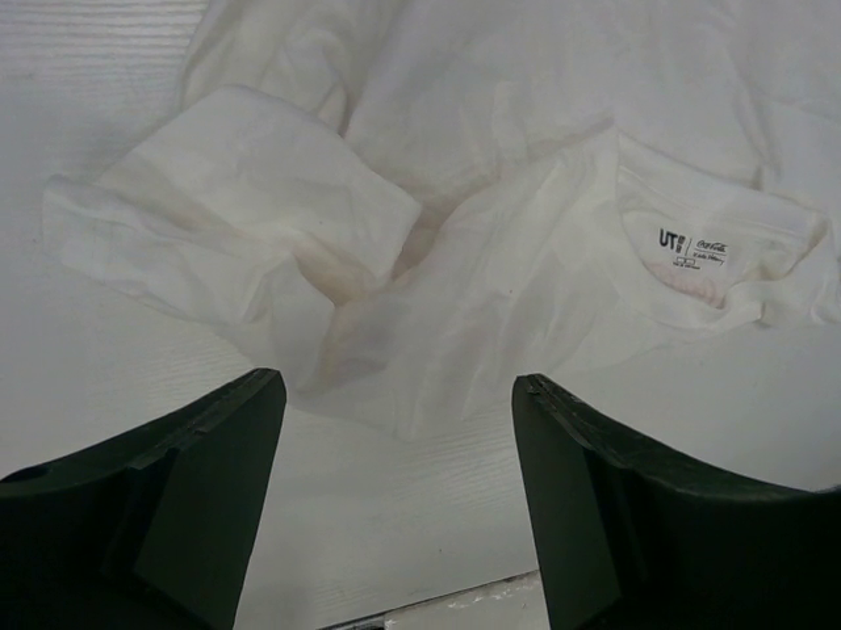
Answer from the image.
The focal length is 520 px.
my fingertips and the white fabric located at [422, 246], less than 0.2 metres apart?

yes

